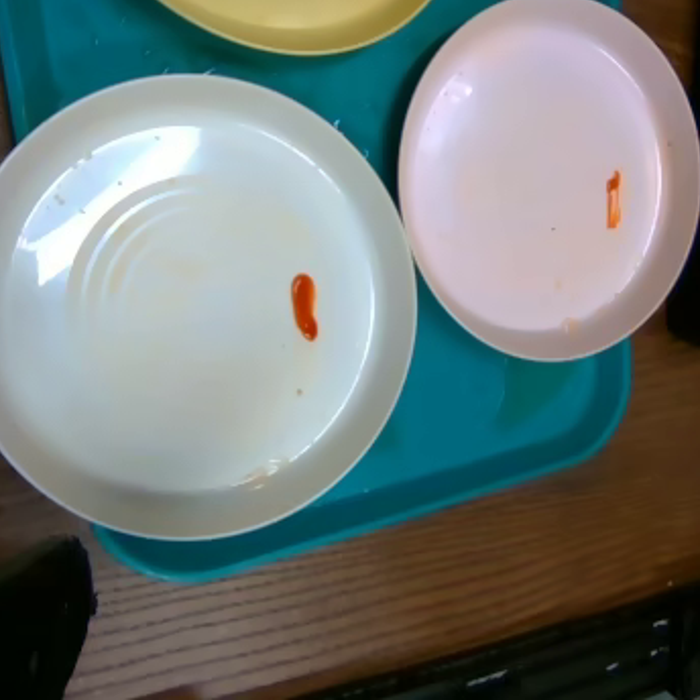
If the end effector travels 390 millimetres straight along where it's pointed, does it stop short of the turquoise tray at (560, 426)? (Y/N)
N
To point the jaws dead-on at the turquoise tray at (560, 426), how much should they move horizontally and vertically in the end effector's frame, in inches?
right 3.6, then down 6.0
